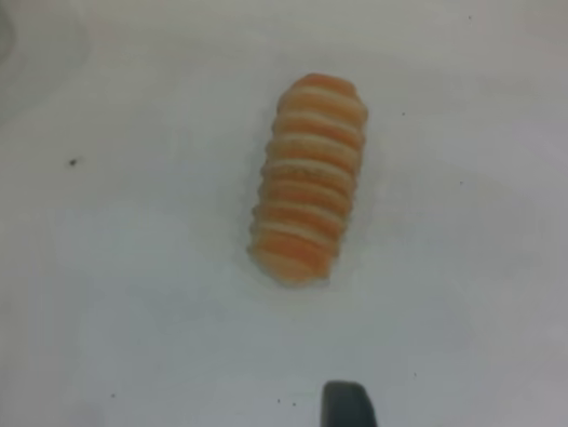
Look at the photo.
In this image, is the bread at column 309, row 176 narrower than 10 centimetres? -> yep
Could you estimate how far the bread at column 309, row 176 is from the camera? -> About 42.1 centimetres.
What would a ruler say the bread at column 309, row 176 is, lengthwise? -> 14.9 centimetres.
